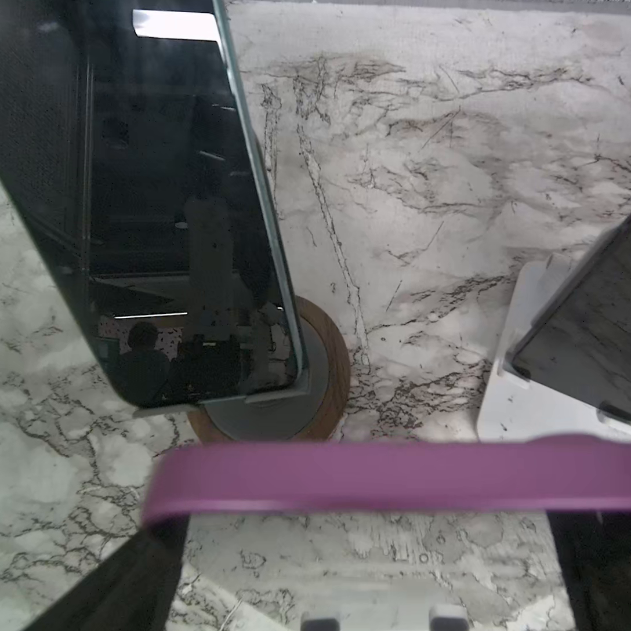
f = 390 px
The lateral move that lines the hand up with the dark phone near (180,196) is 2 inches to the left.
The side of the gripper that the wood-ringed round stand near (331,370) is on is the left.
Seen from the hand camera, aiming at the dark phone near (180,196) calls for a shift up.
Measured from the camera, the wood-ringed round stand near (331,370) is 9 inches away.
